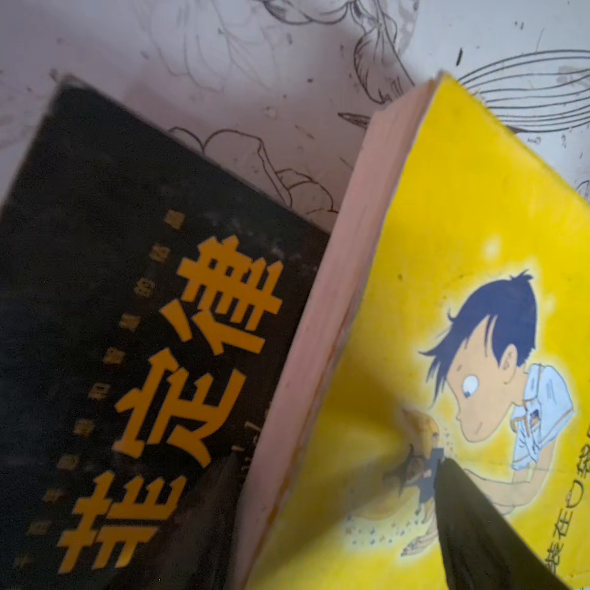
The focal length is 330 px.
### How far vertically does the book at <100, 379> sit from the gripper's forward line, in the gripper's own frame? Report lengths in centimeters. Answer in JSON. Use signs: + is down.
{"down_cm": -3.8}

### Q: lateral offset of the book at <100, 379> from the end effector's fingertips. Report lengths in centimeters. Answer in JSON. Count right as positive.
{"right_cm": -5.1}

